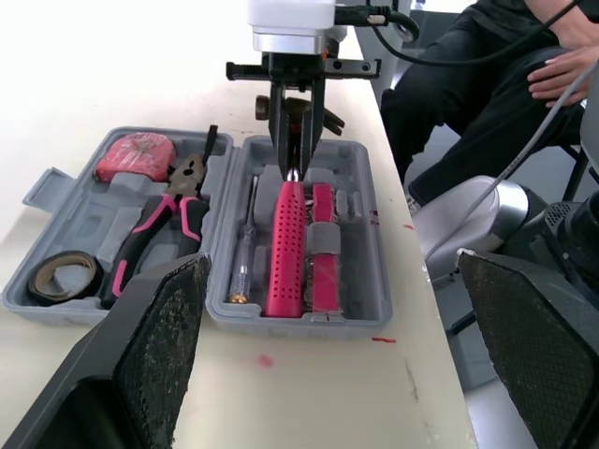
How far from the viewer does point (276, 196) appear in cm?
29.7

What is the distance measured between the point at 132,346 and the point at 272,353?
175 mm

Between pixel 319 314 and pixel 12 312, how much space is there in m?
0.18

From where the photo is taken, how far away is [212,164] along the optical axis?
1.038 feet

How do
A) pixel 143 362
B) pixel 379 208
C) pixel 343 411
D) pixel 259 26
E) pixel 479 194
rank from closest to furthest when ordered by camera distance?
pixel 143 362
pixel 259 26
pixel 343 411
pixel 379 208
pixel 479 194

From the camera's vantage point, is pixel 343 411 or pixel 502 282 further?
pixel 343 411

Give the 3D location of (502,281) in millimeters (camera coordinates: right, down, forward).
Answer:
(45, 12, 83)

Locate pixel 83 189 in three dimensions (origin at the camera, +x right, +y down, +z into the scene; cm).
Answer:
(-17.5, -3.1, 29.2)

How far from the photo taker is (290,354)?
8.87 inches

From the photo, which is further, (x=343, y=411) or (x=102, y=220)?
(x=102, y=220)

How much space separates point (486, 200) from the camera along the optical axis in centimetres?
40.4

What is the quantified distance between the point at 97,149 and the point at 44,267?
125 millimetres

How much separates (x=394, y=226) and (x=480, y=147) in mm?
665

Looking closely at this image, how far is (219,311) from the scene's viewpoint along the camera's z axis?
0.22m

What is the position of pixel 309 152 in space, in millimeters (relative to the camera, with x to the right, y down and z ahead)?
(5, -54, 261)

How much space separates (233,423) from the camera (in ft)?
0.65

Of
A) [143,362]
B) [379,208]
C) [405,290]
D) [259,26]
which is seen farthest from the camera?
[379,208]

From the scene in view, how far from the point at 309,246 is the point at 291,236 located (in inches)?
0.61

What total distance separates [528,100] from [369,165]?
658 mm

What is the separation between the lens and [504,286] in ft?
0.27

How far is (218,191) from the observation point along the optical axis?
286 millimetres

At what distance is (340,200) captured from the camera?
0.972 ft

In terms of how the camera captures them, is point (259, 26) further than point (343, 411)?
No
